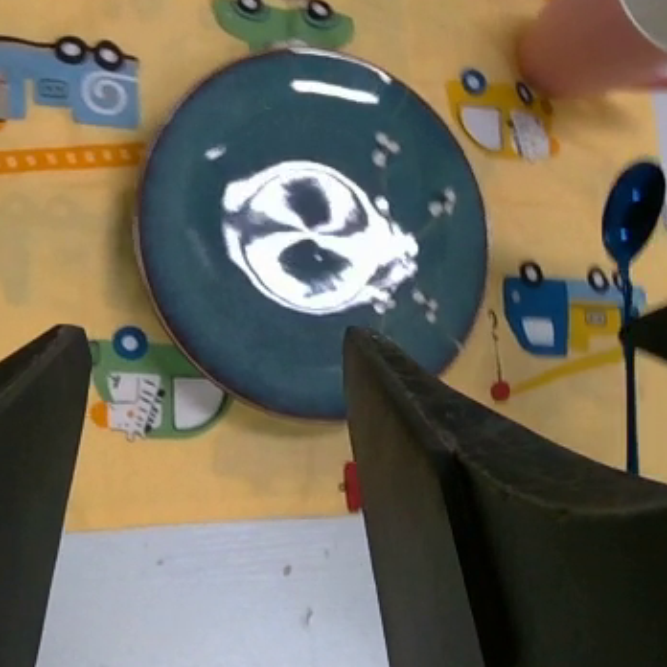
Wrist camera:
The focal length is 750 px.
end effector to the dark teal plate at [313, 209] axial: 21.9 centimeters
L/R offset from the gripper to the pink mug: Right 25.9 centimeters
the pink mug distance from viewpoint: 46.6 centimeters
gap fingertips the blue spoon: 32.6 centimeters
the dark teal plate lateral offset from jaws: Right 5.0 centimeters
